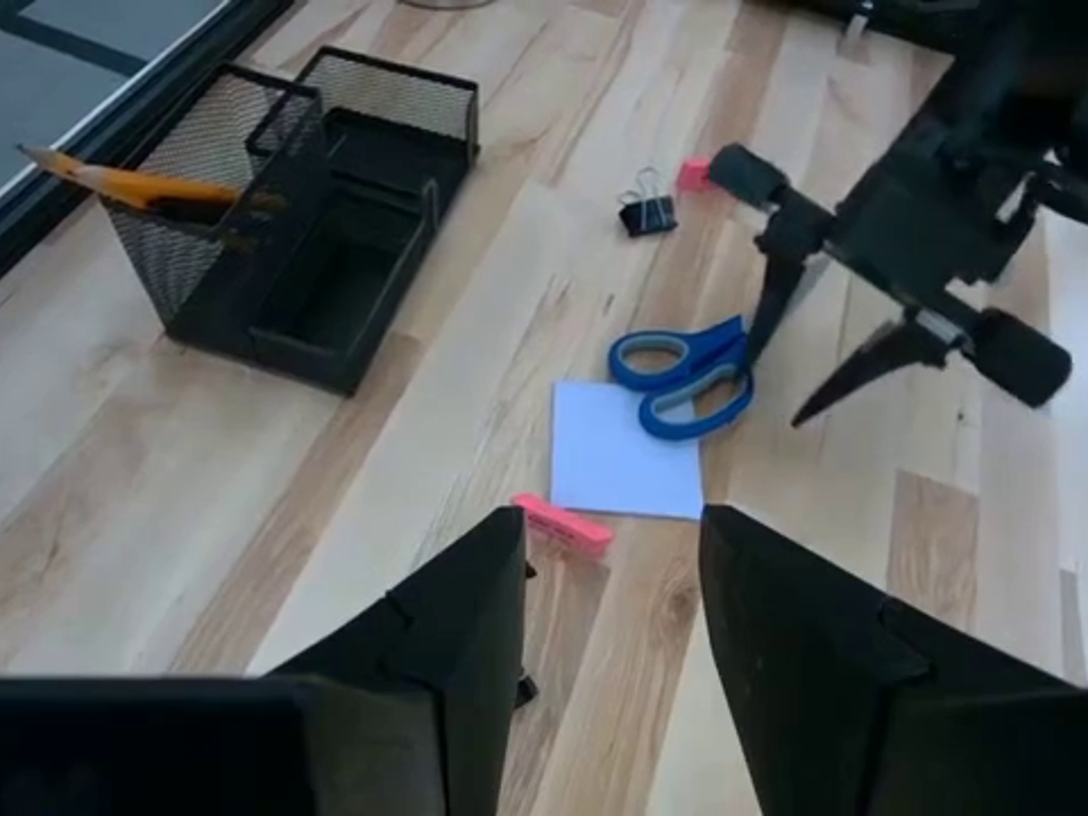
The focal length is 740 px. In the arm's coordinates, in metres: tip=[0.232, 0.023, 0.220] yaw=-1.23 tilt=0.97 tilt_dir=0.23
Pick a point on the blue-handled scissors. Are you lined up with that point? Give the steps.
Blue-handled scissors: at (685, 379)
Going straight down, the gripper lands at: (488, 786)
Error right in the picture ≈ 0.095 m
Error up in the picture ≈ 0.197 m
Picture right, in the arm's axes = (cos(yaw), sin(yaw)) = (cos(-1.23), sin(-1.23)) = (0.334, -0.942)
Picture up, in the arm's axes = (-sin(yaw), cos(yaw)) = (0.942, 0.334)
Move = error right × picture right + error up × picture up = 0.095 × (0.334, -0.942) + 0.197 × (0.942, 0.334) = (0.217, -0.024) m
New position = tip + move = (0.232, 0.023) + (0.217, -0.024) = (0.449, -0.001) m
Length of the move = √(0.217² + (-0.024)²) = 0.218 m
Lined up (within 0.02 m)? 0.218 ≥ 0.02, so no
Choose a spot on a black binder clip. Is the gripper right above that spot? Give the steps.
Black binder clip: at (649, 216)
Going straight down, the gripper lands at: (488, 786)
Error right in the picture ≈ 0.084 m
Error up in the picture ≈ 0.324 m
Picture right, in the arm's axes = (cos(yaw), sin(yaw)) = (cos(-1.23), sin(-1.23)) = (0.334, -0.942)
Picture up, in the arm's axes = (-sin(yaw), cos(yaw)) = (0.942, 0.334)
Move = error right × picture right + error up × picture up = 0.084 × (0.334, -0.942) + 0.324 × (0.942, 0.334) = (0.333, 0.029) m
New position = tip + move = (0.232, 0.023) + (0.333, 0.029) = (0.565, 0.052) m
Length of the move = √(0.333² + 0.029²) = 0.334 m
Lined up (within 0.02 m)? 0.334 ≥ 0.02, so no
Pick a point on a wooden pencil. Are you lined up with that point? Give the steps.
Wooden pencil: at (139, 180)
Going straight down, the gripper lands at: (488, 786)
Error right in the picture ≈ -0.167 m
Error up in the picture ≈ 0.212 m
Picture right, in the arm's axes = (cos(yaw), sin(yaw)) = (cos(-1.23), sin(-1.23)) = (0.334, -0.942)
Picture up, in the arm's axes = (-sin(yaw), cos(yaw)) = (0.942, 0.334)
Move = error right × picture right + error up × picture up = -0.167 × (0.334, -0.942) + 0.212 × (0.942, 0.334) = (0.144, 0.228) m
New position = tip + move = (0.232, 0.023) + (0.144, 0.228) = (0.376, 0.251) m
Length of the move = √(0.144² + 0.228²) = 0.270 m
Lined up (within 0.02 m)? 0.270 ≥ 0.02, so no
